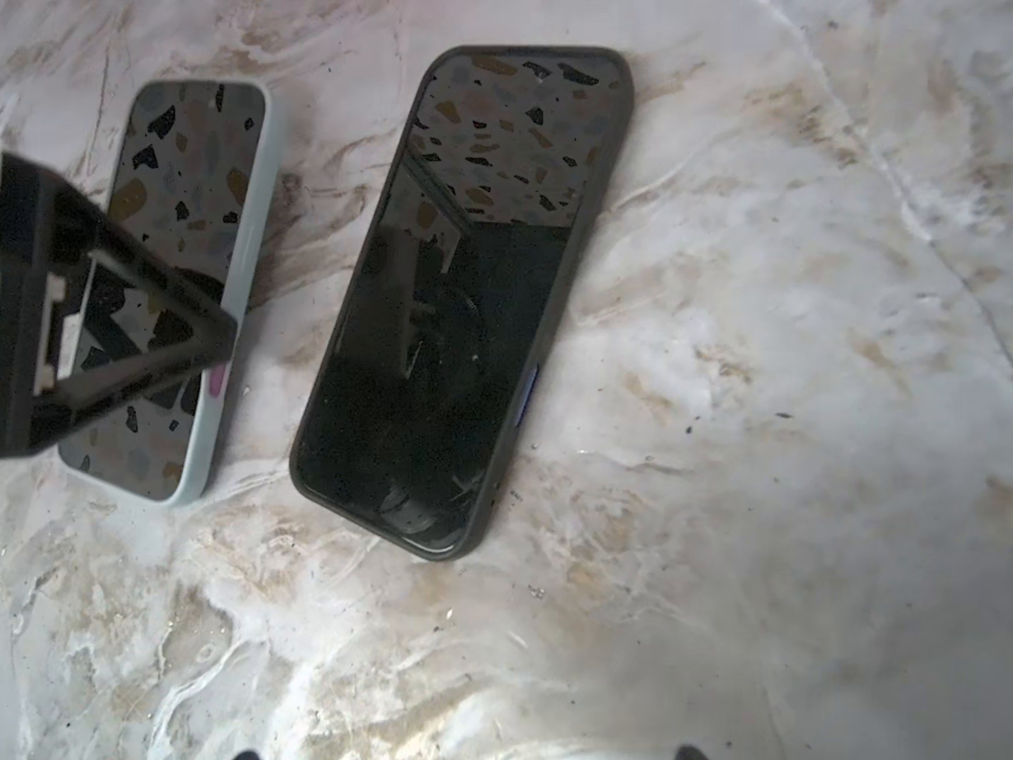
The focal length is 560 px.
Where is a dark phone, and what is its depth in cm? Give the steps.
Position in the image: (514, 131)
Opposite edges: (373, 531), (544, 48)
Apparent span = sqrt((544 - 373)^2 + (531 - 48)^2) = 512 px
True span ≈ 14.9 cm
Depth = focal length * true span / apparent span = 560 * 14.9 / 512 = 16.3 cm
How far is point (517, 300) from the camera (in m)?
0.161
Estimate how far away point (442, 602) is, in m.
0.167
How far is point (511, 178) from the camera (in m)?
0.168
